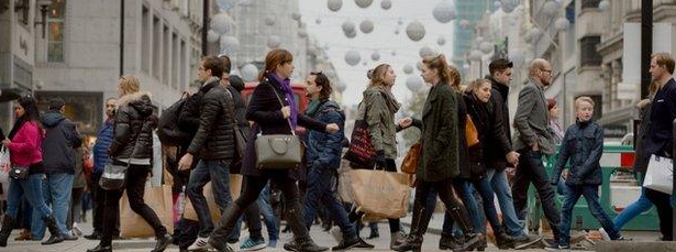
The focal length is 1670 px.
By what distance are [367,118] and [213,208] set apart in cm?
178

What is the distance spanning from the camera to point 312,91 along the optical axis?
1730cm

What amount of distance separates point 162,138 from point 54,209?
5385 mm

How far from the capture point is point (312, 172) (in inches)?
661

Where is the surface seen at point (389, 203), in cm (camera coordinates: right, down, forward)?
(51, 75, 1633)

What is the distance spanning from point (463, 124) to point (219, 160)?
2.34 metres

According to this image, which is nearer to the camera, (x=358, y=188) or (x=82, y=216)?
(x=358, y=188)

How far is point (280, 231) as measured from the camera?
93.9 ft

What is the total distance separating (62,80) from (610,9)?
97.3ft

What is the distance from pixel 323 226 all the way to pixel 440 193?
590 inches

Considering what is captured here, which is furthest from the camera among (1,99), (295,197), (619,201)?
(1,99)

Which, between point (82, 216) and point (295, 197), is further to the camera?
point (82, 216)

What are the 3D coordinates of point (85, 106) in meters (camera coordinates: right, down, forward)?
(-7.50, -0.59, 49.47)

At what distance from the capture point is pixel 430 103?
1511 cm

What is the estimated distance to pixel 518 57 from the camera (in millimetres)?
53814

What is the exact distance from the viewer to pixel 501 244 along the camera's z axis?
1633 cm

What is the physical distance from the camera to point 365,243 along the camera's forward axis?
16.6 m

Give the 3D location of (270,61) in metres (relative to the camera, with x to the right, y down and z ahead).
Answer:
(-0.60, -0.58, 14.91)

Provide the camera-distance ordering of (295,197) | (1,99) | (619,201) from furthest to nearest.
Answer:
(1,99), (619,201), (295,197)

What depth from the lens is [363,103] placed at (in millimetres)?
16750

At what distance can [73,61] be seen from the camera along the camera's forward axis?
1935 inches

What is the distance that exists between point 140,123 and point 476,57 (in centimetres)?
4453

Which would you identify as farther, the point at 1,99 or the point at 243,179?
the point at 1,99
